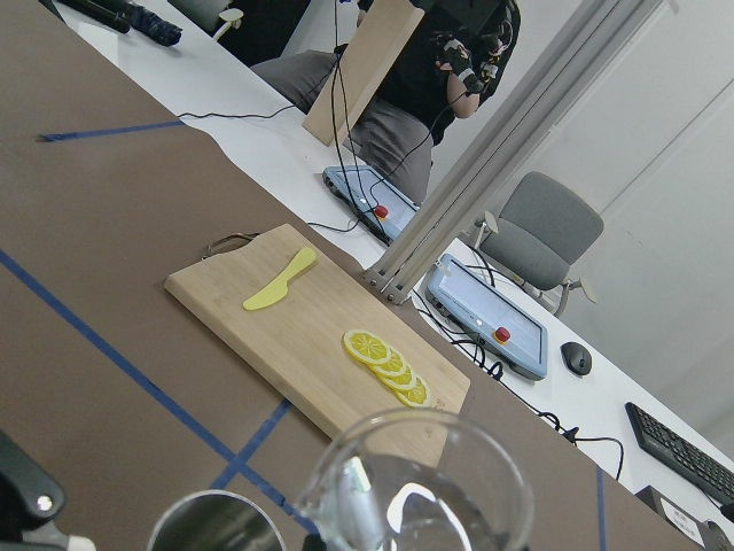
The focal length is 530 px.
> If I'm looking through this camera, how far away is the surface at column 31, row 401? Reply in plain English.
1.2 ft or so.
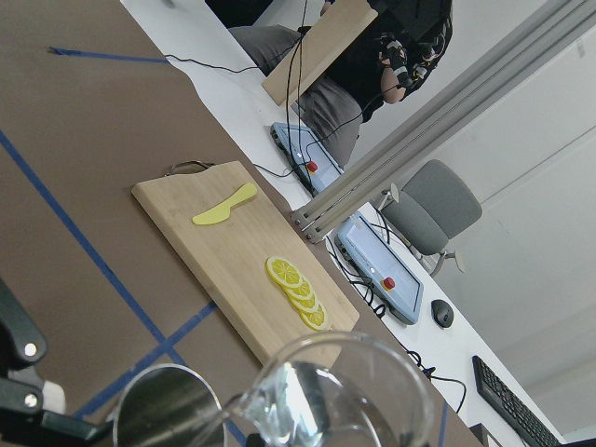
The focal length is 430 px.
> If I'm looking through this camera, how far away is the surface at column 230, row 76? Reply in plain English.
4.1 ft or so.
